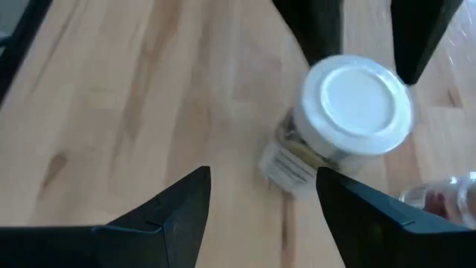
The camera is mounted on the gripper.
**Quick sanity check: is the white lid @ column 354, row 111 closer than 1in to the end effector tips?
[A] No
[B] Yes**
A

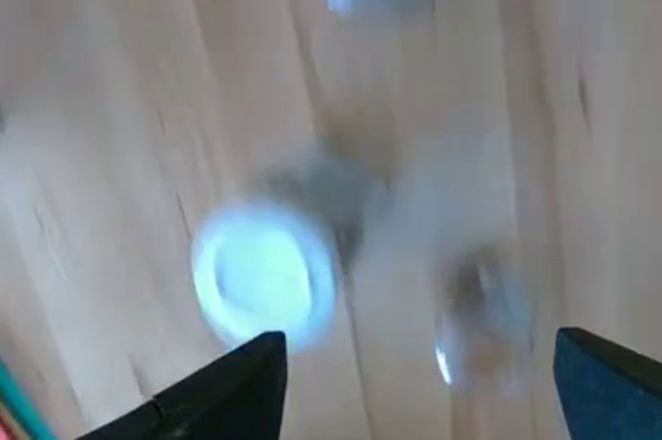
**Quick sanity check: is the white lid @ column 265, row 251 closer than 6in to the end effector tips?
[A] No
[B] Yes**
B

